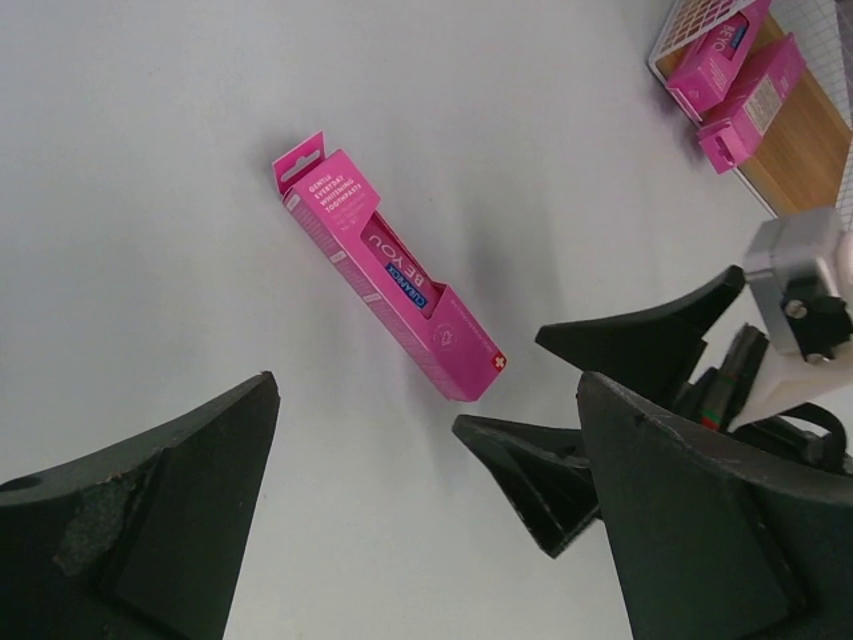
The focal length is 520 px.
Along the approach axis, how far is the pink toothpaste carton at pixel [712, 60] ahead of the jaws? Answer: 36.3 centimetres more.
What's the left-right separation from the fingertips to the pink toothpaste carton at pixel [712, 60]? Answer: Should be 23.9 centimetres to the right.
